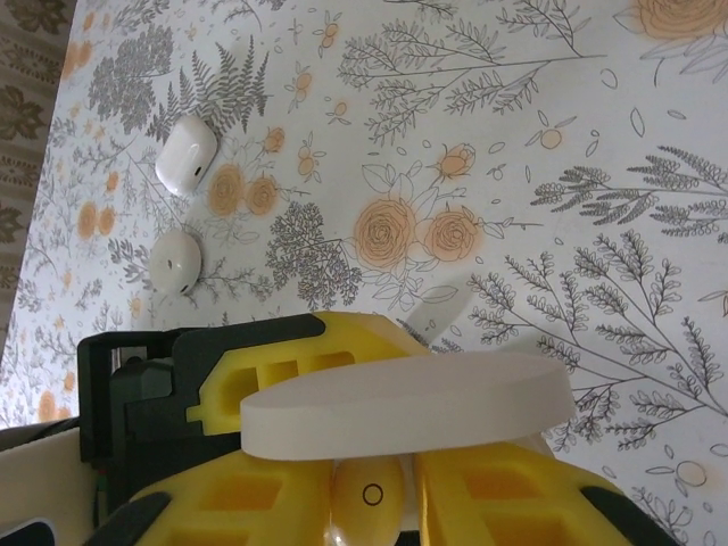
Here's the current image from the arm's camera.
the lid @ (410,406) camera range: 2.6 in
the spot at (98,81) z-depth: 18.7 in
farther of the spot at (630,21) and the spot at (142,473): The spot at (630,21)
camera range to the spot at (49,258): 19.4 in
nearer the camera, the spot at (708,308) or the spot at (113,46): The spot at (708,308)
